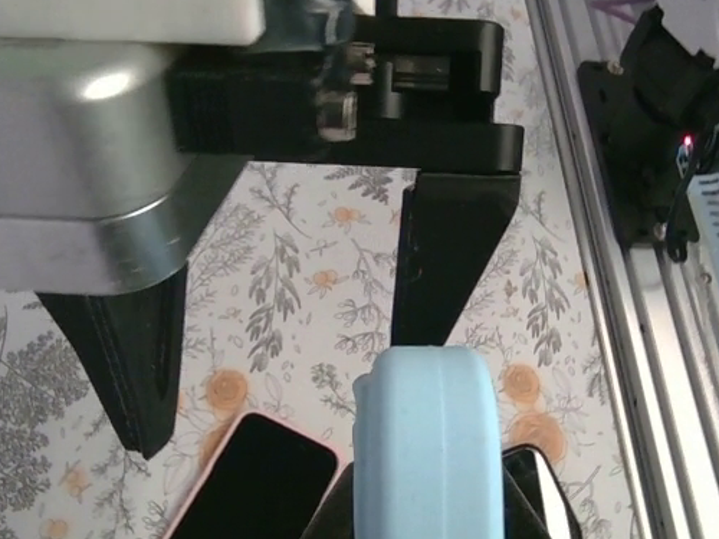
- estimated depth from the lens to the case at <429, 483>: 2.3 in
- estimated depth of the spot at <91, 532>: 14.8 in
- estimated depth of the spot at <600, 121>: 21.3 in
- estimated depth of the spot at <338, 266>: 18.4 in
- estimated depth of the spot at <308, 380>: 16.8 in
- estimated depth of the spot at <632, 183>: 20.1 in
